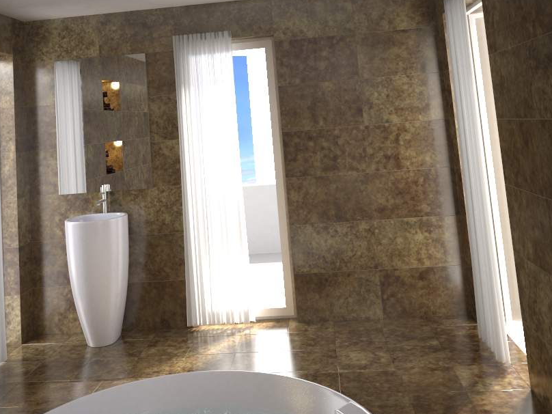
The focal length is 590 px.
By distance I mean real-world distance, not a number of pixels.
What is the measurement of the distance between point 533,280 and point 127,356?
8.75ft

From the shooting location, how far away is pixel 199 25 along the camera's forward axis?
4.53 meters

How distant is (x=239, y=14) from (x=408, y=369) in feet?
8.91

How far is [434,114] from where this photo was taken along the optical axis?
4512 millimetres

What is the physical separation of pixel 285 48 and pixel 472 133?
157 cm

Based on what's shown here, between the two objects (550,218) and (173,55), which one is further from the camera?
(173,55)

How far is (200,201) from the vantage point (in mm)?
4683

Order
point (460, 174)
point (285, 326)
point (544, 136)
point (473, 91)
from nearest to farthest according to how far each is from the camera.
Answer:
1. point (544, 136)
2. point (473, 91)
3. point (460, 174)
4. point (285, 326)

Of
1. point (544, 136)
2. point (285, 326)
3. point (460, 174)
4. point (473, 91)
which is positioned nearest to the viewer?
point (544, 136)

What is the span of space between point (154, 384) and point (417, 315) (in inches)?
83.8

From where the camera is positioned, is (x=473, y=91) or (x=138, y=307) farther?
(x=138, y=307)

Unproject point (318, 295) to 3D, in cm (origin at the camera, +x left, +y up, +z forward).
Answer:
(-31, -63, 477)

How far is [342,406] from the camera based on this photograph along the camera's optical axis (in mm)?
3011

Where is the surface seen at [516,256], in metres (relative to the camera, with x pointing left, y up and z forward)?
(-1.28, -0.25, 3.39)

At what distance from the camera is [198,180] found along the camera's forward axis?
4664 millimetres

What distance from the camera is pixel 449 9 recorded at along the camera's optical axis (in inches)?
150

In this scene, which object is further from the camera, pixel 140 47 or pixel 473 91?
pixel 140 47

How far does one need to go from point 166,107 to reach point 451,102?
2.18 m

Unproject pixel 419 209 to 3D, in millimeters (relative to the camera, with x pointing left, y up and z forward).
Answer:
(-1076, -5, 4622)

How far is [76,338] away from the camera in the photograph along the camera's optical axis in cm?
482

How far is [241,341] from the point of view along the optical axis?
14.8 feet

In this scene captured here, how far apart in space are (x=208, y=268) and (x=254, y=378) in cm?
149

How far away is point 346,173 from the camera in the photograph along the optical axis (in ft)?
15.2
